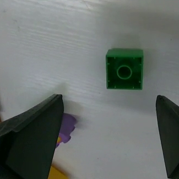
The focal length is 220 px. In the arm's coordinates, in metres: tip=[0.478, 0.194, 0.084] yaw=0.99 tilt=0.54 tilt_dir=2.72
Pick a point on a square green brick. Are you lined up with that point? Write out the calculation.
Square green brick: at (124, 68)
Spot straight below the gripper: (116, 76)
Offset right in the image ≈ 0.008 m
Offset up in the image ≈ 0.006 m
Image right, in the arm's axes = (cos(yaw), sin(yaw)) = (cos(0.99), sin(0.99)) = (0.549, 0.836)
Image up, in the arm's axes = (-sin(yaw), cos(yaw)) = (-0.836, 0.549)
Move = offset right × image right + offset up × image up = 0.008 × (0.549, 0.836) + 0.006 × (-0.836, 0.549) = (-0.001, 0.010) m
Target = tip + move = (0.478, 0.194) + (-0.001, 0.010) = (0.477, 0.204) m
Distance to move = √((-0.001)² + 0.010²) = 0.010 m
Lined up (within 0.02 m)? 0.010 < 0.02, so yes
